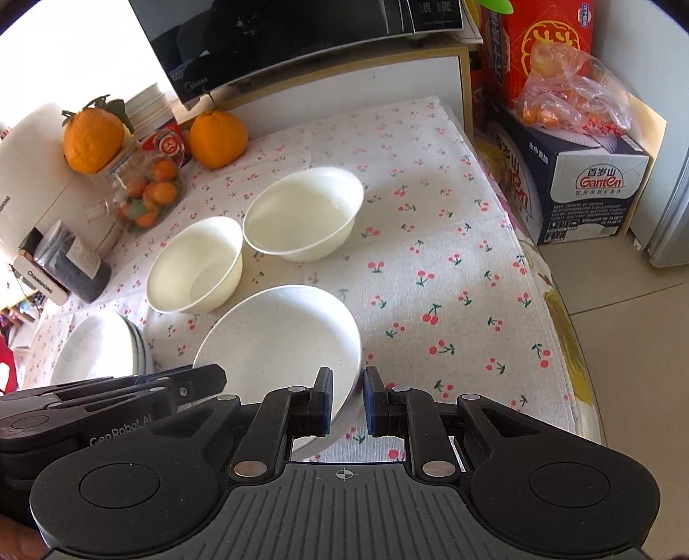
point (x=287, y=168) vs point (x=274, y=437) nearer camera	Point (x=274, y=437)
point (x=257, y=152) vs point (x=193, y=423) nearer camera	Point (x=193, y=423)
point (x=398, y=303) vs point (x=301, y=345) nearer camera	Point (x=301, y=345)
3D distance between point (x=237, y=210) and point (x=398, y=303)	9.3 in
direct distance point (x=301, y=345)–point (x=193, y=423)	4.1 in
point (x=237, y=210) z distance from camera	14.4 in
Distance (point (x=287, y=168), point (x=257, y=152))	3.6 in
